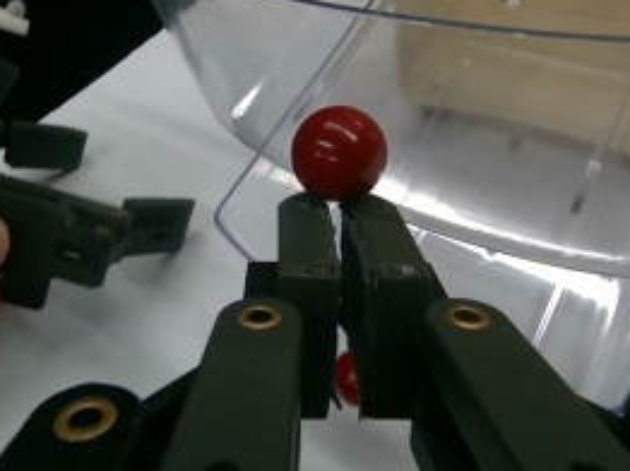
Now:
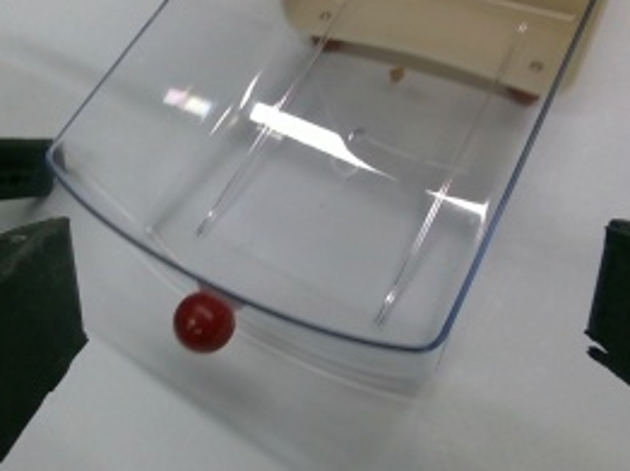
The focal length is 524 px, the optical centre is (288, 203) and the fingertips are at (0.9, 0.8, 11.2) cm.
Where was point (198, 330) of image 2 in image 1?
[355, 384]
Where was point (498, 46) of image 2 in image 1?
[612, 117]
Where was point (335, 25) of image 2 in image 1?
[448, 97]
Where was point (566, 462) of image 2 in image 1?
out of view
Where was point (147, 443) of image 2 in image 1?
out of view
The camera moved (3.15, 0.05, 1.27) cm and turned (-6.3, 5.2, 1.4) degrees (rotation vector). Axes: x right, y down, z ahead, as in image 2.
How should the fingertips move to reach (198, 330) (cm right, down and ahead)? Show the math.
In image 1: (355, 384)
Lens distortion: small
Corrected for the turn = (355, 384) rotated by (6.3, -5.2, -1.4) degrees = (309, 319)
Parallax in x = 309 - 198 = 111 px
Pixels from centre = 309 - 288 = 21 px
Depth = (focal length · move right - pixels from centre · move ahead) / parallax = (524 · 3.15 - 21 · 1.27) / 111 = (1650.6 - 26.67) / 111 = 1623.93 / 111 = 14.6 cm
Right of the camera = (x - centre x) · depth / focal length = (198 - 288) · 14.6 / 524 = -2.5 cm
Down from the camera = (y - centre y) · depth / focal length = (330 - 203) · 14.6 / 524 = 3.5 cm
From the fingertips = (right, down, depth) - fingertips = (-2.5, 3.5, 14.6) - (0.9, 0.8, 11.2) = (-3.4, 2.7, 3.4) cm
Between the fingers? no
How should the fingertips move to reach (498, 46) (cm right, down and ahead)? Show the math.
In image 1: (612, 117)
Lens distortion: small
Corrected for the turn = (612, 117) rotated by (6.3, -5.2, -1.4) degrees = (554, 55)
Parallax in x = 554 - 498 = 56 px
Pixels from centre = 554 - 288 = 266 px
Depth = (focal length · move right - pixels from centre · move ahead) / parallax = (524 · 3.15 - 266 · 1.27) / 56 = (1650.6 - 337.82) / 56 = 1312.78 / 56 = 23.4 cm
Right of the camera = (x - centre x) · depth / focal length = (498 - 288) · 23.4 / 524 = 9.4 cm
Down from the camera = (y - centre y) · depth / focal length = (46 - 203) · 23.4 / 524 = -7.0 cm
From the fingertips = (right, down, depth) - fingertips = (9.4, -7.0, 23.4) - (0.9, 0.8, 11.2) = (8.5, -7.8, 12.2) cm
Between the fingers? no
